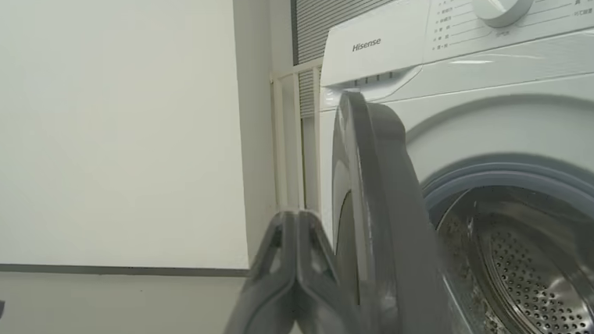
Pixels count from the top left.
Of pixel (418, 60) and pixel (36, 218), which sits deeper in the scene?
pixel (36, 218)
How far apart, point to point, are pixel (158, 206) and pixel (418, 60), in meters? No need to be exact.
1.8
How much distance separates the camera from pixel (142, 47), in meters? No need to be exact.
2.0
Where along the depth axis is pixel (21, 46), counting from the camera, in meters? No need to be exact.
2.0
